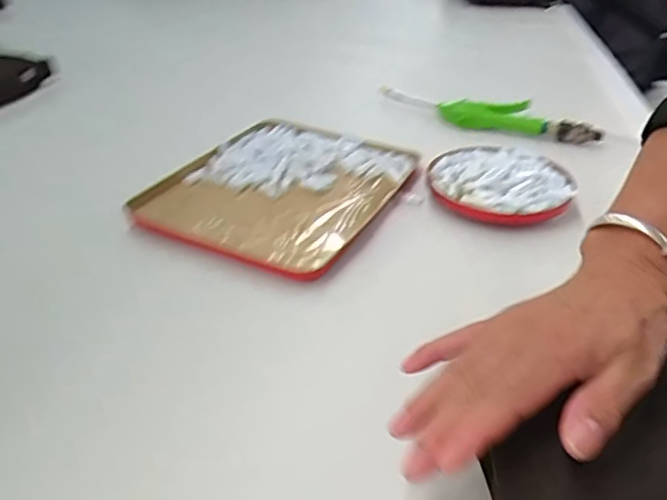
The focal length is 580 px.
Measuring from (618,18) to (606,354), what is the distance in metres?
1.359

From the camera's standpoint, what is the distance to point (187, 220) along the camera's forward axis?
20.23 inches

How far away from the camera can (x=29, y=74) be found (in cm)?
77.4

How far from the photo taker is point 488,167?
0.568m

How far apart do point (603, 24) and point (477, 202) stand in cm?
108.8

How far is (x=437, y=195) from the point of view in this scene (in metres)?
0.527

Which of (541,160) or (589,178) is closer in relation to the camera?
(541,160)

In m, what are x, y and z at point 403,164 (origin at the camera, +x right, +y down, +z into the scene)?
(0.074, -0.090, 0.608)

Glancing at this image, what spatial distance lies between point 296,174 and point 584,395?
1.271 ft

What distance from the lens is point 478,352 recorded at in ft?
0.957

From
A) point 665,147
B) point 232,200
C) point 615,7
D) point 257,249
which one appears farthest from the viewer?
point 615,7

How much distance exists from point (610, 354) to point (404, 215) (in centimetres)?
28.3

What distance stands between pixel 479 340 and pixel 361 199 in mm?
268

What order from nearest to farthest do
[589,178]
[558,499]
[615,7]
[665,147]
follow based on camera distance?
[558,499] < [665,147] < [589,178] < [615,7]

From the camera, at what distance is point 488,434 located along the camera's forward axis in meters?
0.253

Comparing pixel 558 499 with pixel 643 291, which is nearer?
pixel 558 499

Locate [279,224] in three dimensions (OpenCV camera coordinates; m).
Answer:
(-0.048, -0.023, 0.518)

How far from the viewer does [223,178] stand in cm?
58.1

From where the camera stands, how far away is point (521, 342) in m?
0.280

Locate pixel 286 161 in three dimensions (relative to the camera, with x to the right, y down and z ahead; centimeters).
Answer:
(-4.9, -9.2, 60.2)

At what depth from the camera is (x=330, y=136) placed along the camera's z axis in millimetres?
633

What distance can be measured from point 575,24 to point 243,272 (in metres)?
1.156

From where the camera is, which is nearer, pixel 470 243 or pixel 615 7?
pixel 470 243
